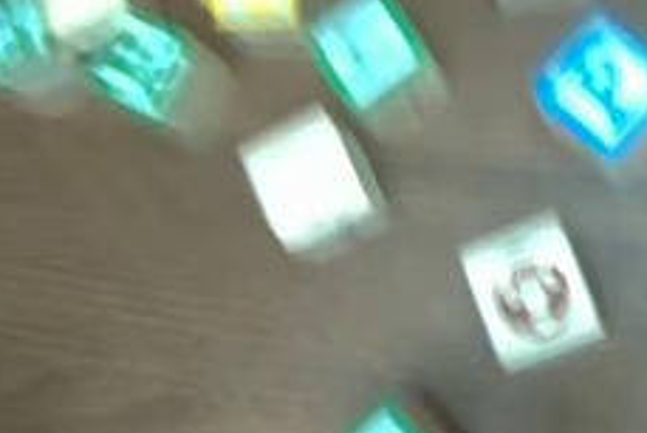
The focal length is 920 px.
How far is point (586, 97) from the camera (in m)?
0.255
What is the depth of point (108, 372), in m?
0.321
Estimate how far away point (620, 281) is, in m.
0.274
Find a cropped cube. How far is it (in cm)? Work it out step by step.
Pixel: (526, 281)
Edges: (506, 230), (555, 357)
Span in the image = √((555 - 506)² + (357 - 230)²) = 136 px
Physical span ≈ 3.7 cm
Distance from the camera = focal length · physical span / span in the image = 920 · 3.7 / 136 = 25.0 cm
